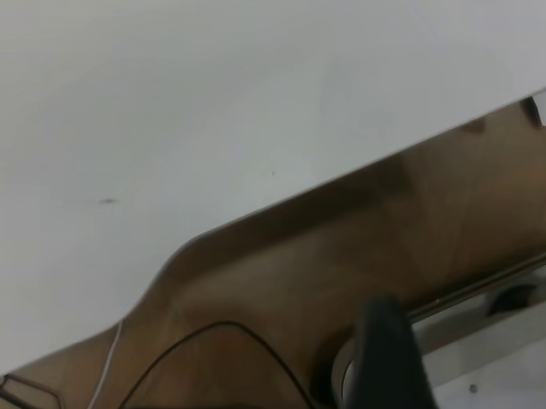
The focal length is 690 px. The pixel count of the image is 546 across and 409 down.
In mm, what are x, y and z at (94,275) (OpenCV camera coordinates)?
(-83, 33, 325)

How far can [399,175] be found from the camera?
112.2cm

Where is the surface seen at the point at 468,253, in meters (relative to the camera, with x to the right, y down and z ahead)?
(0.313, 0.078, 1.126)

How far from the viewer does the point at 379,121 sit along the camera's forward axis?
0.348m

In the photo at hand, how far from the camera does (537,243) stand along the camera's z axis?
44.80 inches

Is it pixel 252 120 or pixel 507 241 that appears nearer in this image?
pixel 252 120

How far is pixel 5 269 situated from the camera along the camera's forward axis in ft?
1.047

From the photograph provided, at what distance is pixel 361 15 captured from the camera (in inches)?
13.64

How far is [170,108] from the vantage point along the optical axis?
334 millimetres

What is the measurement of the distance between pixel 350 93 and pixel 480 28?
0.075 meters

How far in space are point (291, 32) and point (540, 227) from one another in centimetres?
91.2

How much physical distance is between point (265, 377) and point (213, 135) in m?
0.801

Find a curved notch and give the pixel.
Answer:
[178, 247]

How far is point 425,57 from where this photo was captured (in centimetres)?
35.2

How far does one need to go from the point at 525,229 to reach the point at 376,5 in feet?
2.879

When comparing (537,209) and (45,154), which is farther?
(537,209)

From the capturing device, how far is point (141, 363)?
1.071 m
